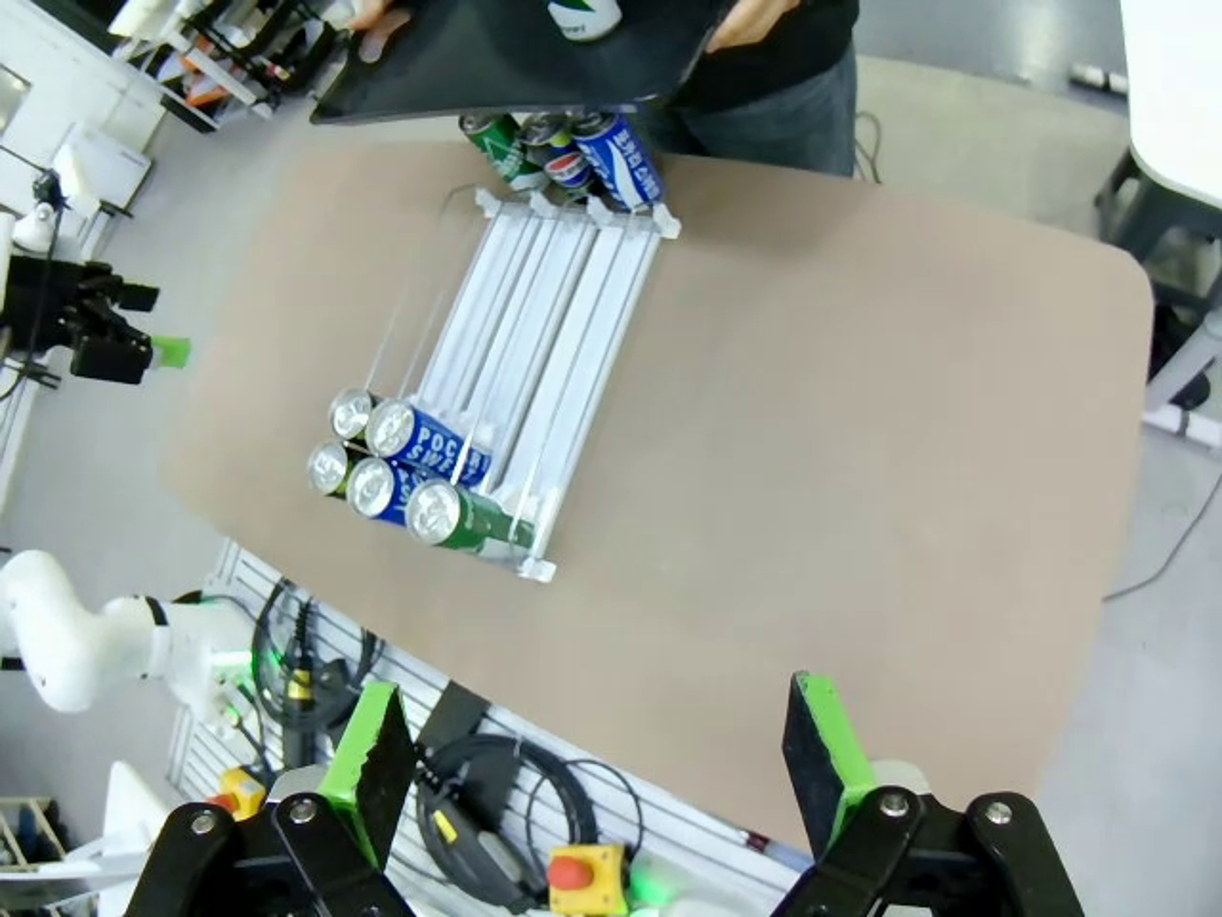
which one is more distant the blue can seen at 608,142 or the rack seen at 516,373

rack

